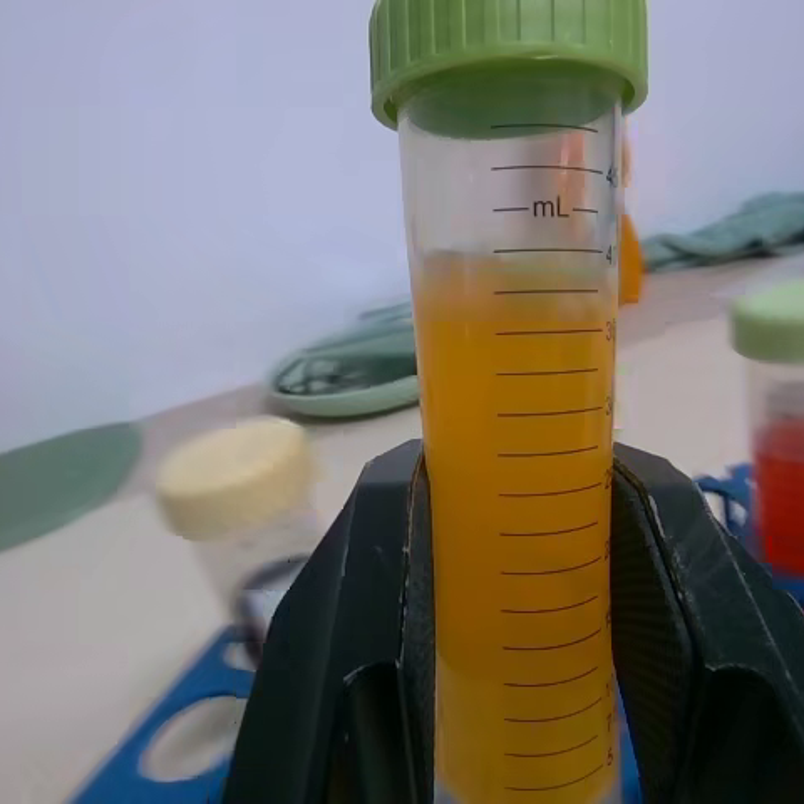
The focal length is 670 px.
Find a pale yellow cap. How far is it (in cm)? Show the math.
Location: (240, 476)
Edge pixels: (159, 505), (309, 453)
Size in the image = sqrt((309 - 159)^2 + (505 - 453)^2) = 159 px
Actual size: about 3.5 cm
Depth = focal length * actual size / size in the image = 670 * 3.5 / 159 = 14.7 cm
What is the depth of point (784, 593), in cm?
6.2
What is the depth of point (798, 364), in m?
0.161
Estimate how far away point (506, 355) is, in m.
0.075
